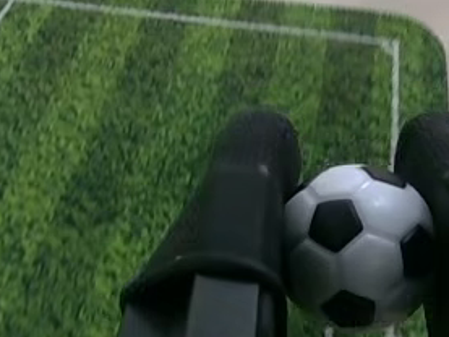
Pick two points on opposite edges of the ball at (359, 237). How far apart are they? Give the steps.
Real span ≈ 2.1 cm
Edge pixels: (359, 166), (359, 329)
Span in pixels = 329 - 166 = 163 px
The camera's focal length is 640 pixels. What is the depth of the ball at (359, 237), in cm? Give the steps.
Distance = focal length · real span / span in pixels = 640 · 2.1 / 163 = 8.2 cm
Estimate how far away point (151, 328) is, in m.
0.061
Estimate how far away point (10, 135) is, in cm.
16.3
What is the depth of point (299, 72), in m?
0.177
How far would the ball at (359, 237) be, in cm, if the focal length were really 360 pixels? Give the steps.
Distance = focal length · real span / span in pixels = 360 · 2.1 / 163 = 4.6 cm
